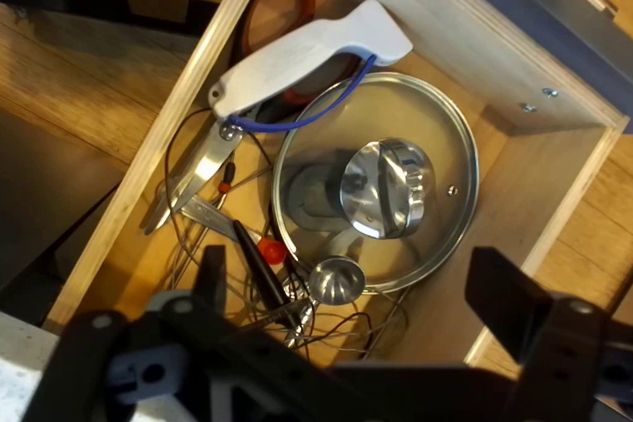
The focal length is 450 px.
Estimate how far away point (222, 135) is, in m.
0.324
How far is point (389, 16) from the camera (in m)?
0.310
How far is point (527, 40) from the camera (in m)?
0.278
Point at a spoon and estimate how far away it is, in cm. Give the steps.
Pixel: (338, 280)
Edges: (308, 280), (365, 280)
Span in the image = 365 − 308 = 57 px
Real span ≈ 4.3 cm
Depth = focal length × real span ÷ span in the image = 450 × 4.3 ÷ 57 = 33.9 cm
